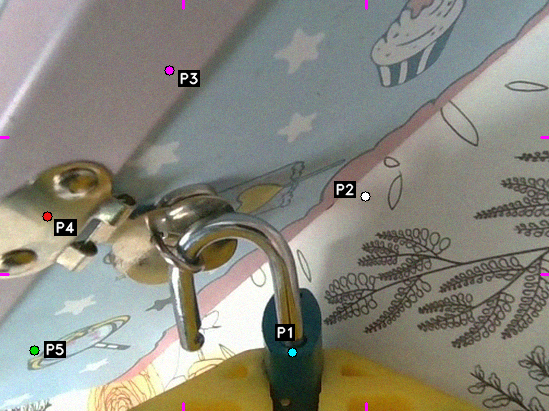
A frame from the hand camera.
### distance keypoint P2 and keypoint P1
41 millimeters

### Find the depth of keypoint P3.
48 millimeters

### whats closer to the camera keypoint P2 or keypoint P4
keypoint P4

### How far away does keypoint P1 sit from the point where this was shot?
73 millimeters

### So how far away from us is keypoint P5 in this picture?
87 millimeters

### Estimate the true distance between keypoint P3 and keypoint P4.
26 millimeters

